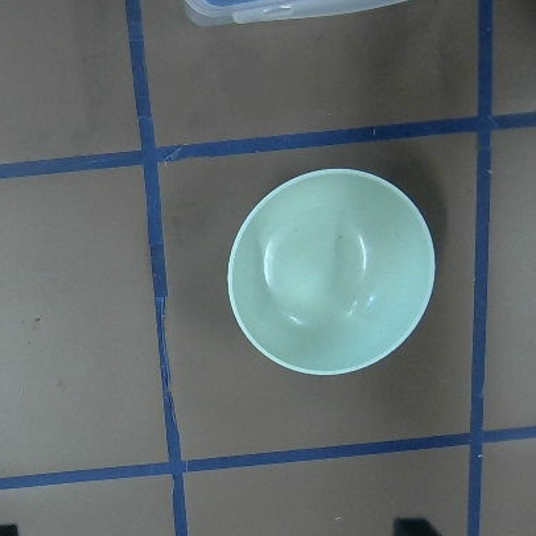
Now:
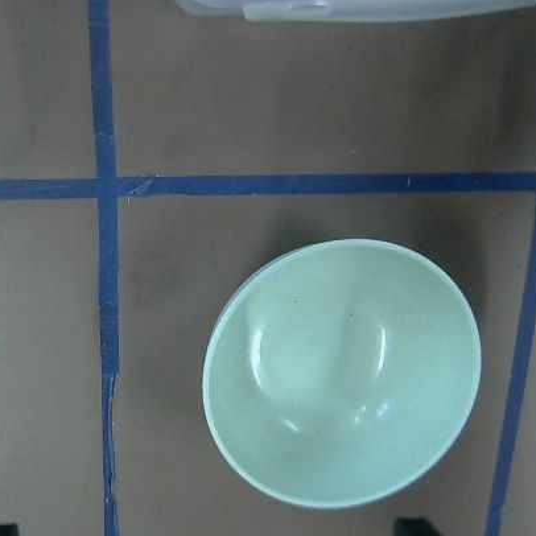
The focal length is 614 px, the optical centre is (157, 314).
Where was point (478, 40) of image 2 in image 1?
[415, 22]
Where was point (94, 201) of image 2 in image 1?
[141, 167]
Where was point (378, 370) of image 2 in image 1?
[362, 276]
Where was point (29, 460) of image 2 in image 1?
[105, 368]
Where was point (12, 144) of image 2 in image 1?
[80, 130]
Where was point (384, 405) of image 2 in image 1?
[372, 304]
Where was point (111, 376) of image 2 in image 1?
[162, 299]
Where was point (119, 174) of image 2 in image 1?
[157, 145]
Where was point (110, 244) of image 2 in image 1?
[154, 198]
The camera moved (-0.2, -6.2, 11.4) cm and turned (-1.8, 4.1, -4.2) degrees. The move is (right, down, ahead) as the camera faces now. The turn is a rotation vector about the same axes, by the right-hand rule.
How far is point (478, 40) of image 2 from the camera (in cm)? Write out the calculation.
Match in image 1: (415, 22)
Lens distortion: small
With the camera's turn undone = (415, 22) rotated by (1.8, -4.1, 4.2) degrees = (389, 25)
Shift in x = 389 - 478 = -89 px
Pixels from centre = 389 - 157 = 232 px
Depth = (focal length * move right - pixels from centre * move ahead) / shift = (614 * (-0.2) - 232 * 11.4) / (-89) = (-122.8 - 2644.8) / (-89) = -2767.6 / (-89) = 31.1 cm
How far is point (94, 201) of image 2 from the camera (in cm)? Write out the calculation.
Match in image 1: (141, 167)
Lens distortion: small
With the camera's turn undone = (141, 167) rotated by (1.8, -4.1, 4.2) degrees = (108, 143)
Shift in y = 143 - 201 = -58 px
Pixels from centre = 143 - 314 = -171 px
Depth = (focal length * move down - pixels from centre * move ahead) / shift = (614 * (-6.2) - (-171) * 11.4) / (-58) = (-3806.8 - (-1949.4)) / (-58) = -1857.4 / (-58) = 32.0 cm
